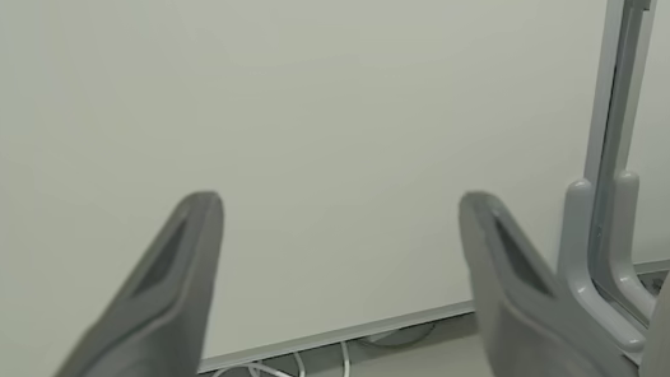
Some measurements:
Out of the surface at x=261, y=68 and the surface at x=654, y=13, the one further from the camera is the surface at x=654, y=13.
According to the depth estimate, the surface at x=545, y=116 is 791 mm from the camera.
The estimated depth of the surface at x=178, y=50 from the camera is 636 mm.
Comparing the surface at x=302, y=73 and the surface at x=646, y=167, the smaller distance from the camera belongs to the surface at x=302, y=73.
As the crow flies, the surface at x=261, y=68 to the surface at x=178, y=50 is 87 mm.
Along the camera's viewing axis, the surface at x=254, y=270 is 763 mm out.
